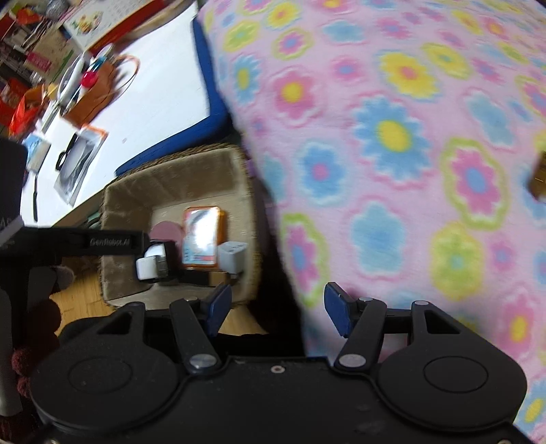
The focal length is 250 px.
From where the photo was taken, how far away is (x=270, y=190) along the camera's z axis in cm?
24.9

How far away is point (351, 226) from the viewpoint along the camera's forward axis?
18.7cm

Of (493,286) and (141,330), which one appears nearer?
(141,330)

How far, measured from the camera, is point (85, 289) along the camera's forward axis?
666 mm

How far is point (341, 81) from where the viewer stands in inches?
7.79

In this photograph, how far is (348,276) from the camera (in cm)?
18.4

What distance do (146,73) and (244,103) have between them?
0.331 meters

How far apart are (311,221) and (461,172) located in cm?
13.2

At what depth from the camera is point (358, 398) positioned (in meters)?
0.044

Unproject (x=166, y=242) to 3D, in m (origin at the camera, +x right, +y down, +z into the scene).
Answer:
(-0.161, 0.024, 0.338)

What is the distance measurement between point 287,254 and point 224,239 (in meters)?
0.132

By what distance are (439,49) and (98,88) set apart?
0.589m

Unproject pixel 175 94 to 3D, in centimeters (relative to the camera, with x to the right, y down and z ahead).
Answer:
(-17.7, -22.3, 36.9)

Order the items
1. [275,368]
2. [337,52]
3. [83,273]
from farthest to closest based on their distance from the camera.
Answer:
[83,273], [337,52], [275,368]

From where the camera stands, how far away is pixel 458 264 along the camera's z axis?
0.153 meters

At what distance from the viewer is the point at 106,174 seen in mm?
363

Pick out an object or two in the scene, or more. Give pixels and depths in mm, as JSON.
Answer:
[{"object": "tin", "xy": [201, 235], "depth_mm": 336}, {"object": "flowered blanket", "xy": [392, 136], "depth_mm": 179}, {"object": "basket", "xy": [170, 178], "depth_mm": 318}]

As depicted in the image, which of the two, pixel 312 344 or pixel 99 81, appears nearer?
pixel 312 344
